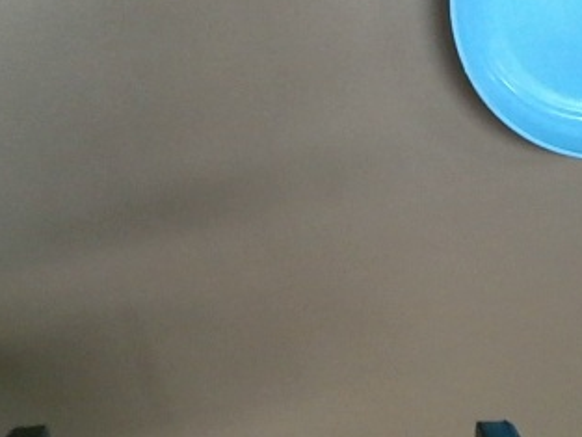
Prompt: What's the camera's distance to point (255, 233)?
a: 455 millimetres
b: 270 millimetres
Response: a

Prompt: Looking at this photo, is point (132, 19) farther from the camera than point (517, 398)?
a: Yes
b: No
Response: b

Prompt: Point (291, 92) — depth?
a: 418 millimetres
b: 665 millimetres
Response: a

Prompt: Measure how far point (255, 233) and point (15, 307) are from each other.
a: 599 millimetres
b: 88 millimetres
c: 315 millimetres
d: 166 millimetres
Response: d

